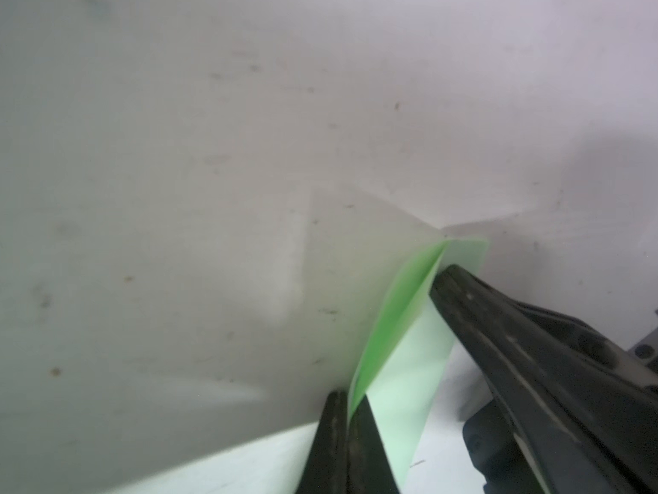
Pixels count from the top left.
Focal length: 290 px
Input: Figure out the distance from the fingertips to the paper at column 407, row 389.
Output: 26 millimeters.
